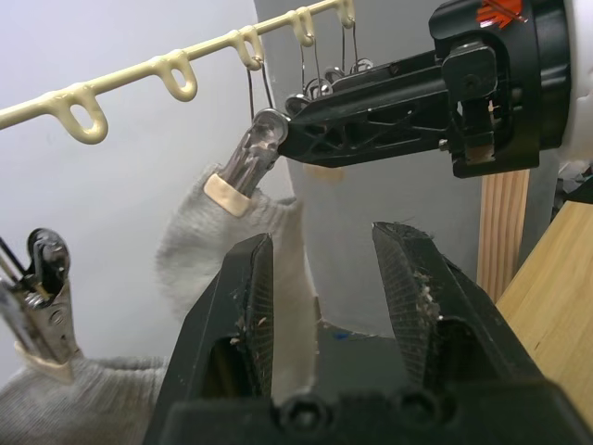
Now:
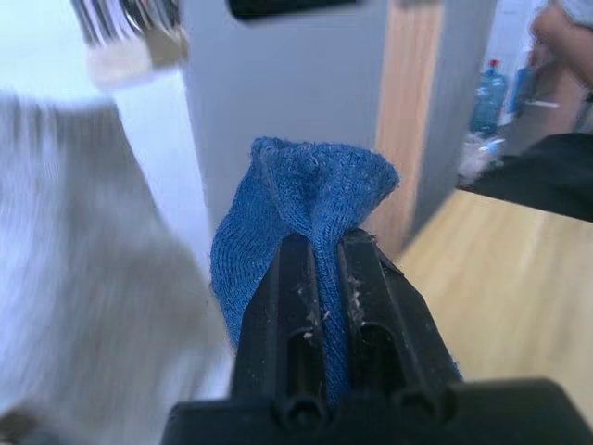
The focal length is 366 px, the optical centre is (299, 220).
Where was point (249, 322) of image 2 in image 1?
on the gripper
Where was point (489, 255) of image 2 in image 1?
out of view
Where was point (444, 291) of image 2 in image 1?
[567, 305]
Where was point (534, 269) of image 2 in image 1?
out of view
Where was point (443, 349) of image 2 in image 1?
on the gripper
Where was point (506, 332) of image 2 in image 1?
out of view
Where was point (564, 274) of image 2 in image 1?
out of view
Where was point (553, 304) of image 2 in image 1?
out of view
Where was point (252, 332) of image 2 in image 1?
on the gripper
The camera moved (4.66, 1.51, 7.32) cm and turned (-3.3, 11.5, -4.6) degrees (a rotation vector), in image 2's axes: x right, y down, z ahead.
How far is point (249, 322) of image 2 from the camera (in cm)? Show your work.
Same point in image 1: it moves with the camera, so can't triangulate
Depth ≈ 6.7 cm
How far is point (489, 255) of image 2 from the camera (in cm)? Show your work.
Same point in image 1: out of view, so can't triangulate
Depth ≈ 33.7 cm
